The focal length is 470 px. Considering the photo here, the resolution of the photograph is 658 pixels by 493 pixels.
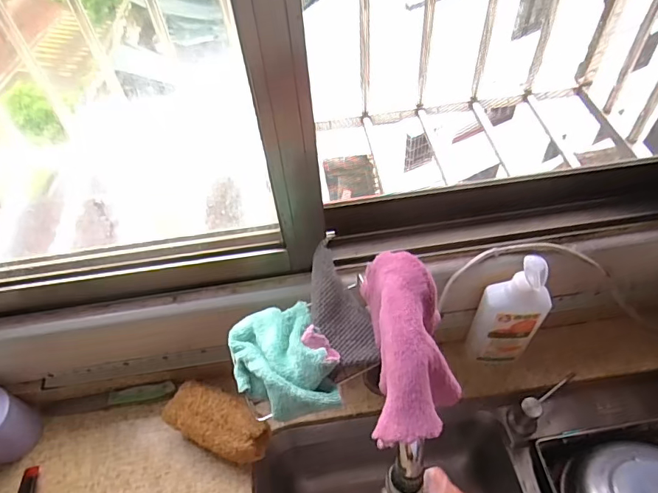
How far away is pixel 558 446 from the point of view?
696 mm

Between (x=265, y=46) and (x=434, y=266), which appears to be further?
(x=434, y=266)

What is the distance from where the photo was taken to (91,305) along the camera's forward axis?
626 millimetres

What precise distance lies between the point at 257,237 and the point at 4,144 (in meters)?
0.676

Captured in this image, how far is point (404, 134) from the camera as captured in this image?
2.950 feet

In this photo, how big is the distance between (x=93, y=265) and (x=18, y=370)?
0.794ft

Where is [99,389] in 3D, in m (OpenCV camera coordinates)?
(-0.352, 0.219, 0.722)

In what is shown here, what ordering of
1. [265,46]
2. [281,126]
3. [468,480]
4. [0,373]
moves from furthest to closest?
[468,480]
[0,373]
[281,126]
[265,46]

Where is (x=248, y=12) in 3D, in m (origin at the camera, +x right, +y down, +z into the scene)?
(-0.063, -0.183, 0.368)

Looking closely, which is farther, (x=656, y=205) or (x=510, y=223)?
(x=510, y=223)

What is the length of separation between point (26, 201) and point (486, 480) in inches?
40.52

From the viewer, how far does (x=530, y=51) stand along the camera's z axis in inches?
34.56

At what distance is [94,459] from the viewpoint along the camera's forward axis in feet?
2.244

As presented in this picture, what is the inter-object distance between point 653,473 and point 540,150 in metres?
0.524

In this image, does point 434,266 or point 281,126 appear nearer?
point 281,126

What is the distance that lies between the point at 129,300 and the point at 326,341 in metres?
0.299

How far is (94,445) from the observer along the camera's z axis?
2.288ft

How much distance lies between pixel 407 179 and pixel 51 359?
66.4 cm

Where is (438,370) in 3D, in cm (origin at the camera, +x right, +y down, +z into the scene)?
(9.1, 10.4, 39.3)

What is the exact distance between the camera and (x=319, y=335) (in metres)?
0.488

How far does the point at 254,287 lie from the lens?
2.073 ft

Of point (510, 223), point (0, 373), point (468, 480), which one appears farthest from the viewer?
point (510, 223)

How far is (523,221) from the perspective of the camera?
2.853 ft
